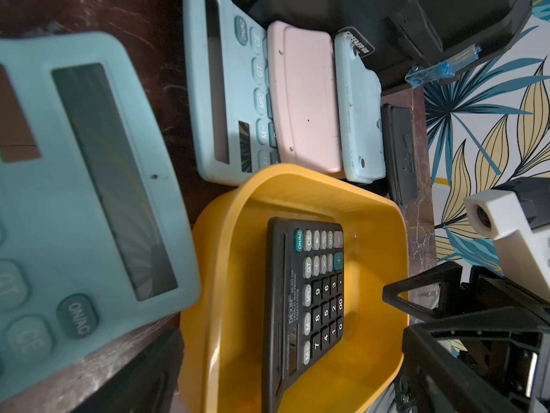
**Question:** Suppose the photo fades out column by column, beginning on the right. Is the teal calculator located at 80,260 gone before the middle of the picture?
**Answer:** no

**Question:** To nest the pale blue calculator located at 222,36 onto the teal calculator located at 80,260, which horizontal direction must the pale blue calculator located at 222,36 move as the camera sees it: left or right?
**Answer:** left

